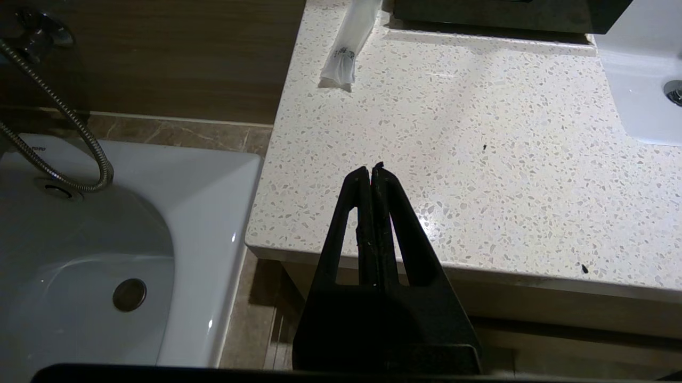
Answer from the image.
<question>What's the distance to the point at <123, 174> from the camera position? Roughly is fine. Reply in plain English.</question>
<answer>Somewhere near 57 cm.</answer>
<question>Say the depth of the point at <417, 77>. Roughly is fine. Reply in plain English.</question>
<answer>Close to 34 cm.</answer>
<question>So which is further, the point at <513, 186> or the point at <135, 178>? Reply in plain English.</question>
<answer>The point at <135, 178> is further.</answer>
<question>Of the point at <326, 205> and the point at <64, 168>, which lies nearer to the camera? Reply in plain English.</question>
<answer>Looks like the point at <326, 205>.</answer>
<question>Depth to the point at <675, 215>, please. Roughly is fine. Reply in plain English.</question>
<answer>Looks like 27 cm.</answer>
